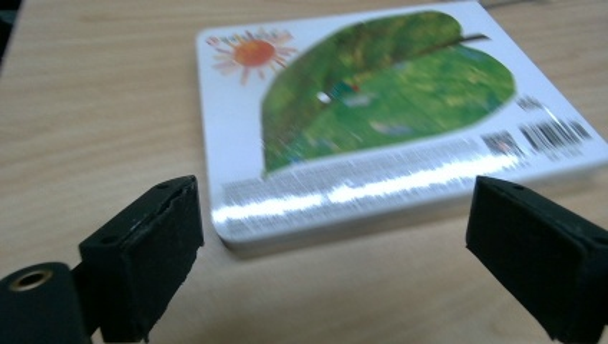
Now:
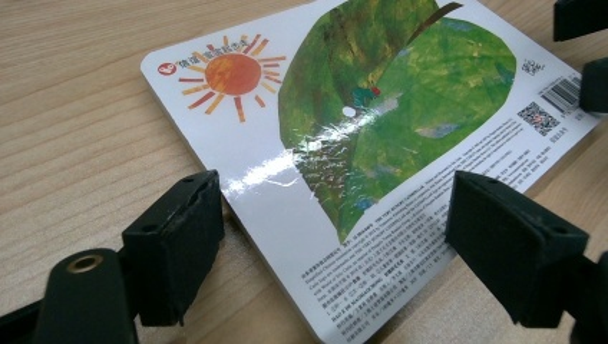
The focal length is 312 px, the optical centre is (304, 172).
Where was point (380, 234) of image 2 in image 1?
moved
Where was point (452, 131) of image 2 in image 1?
moved
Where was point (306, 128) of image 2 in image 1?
moved
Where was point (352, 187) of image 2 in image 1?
moved
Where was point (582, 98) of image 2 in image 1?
moved
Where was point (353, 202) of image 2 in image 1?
moved
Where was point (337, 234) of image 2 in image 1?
moved
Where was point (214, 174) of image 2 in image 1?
on the gripper
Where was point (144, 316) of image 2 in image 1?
on the gripper
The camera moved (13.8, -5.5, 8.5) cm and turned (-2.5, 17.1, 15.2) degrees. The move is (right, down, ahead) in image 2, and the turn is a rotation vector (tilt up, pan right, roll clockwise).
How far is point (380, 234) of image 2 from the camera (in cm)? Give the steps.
In image 1: it moved, so can't triangulate
Depth by eye ≈ 9.5 cm
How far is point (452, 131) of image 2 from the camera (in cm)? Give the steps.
In image 1: it moved, so can't triangulate
Depth by eye ≈ 12.2 cm
